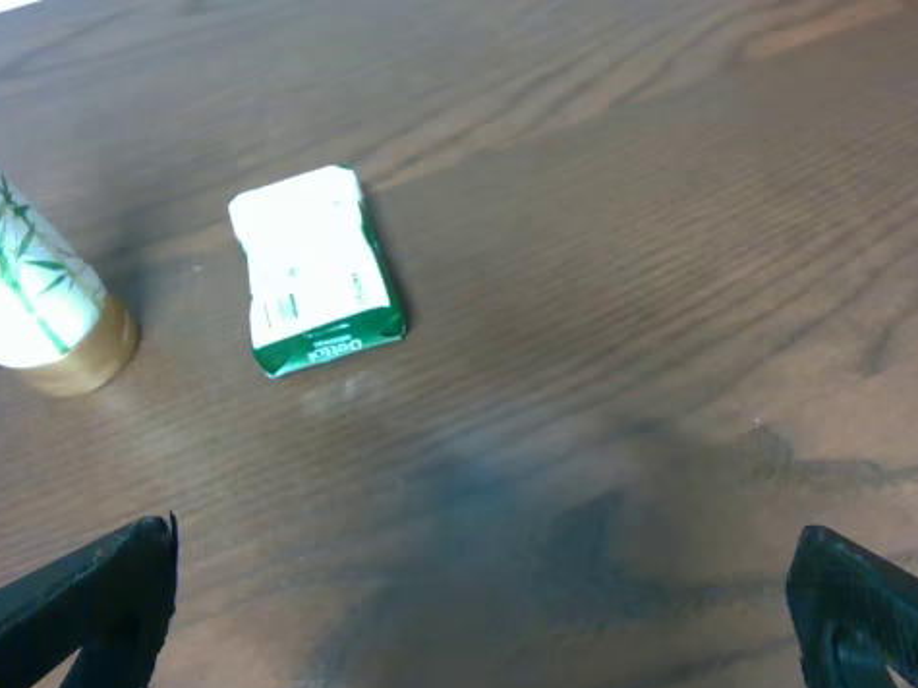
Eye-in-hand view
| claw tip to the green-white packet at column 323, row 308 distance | 6 in |
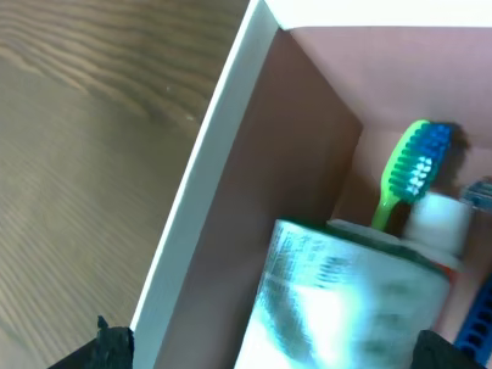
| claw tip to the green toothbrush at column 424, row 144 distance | 3 in |
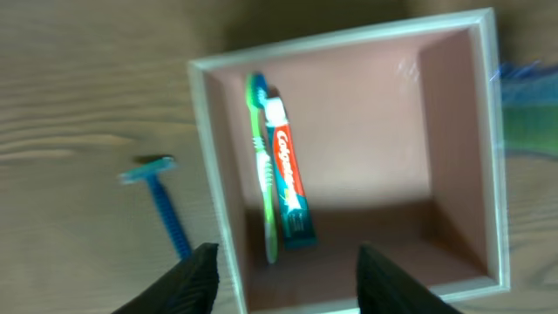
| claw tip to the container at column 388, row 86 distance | 9 in |
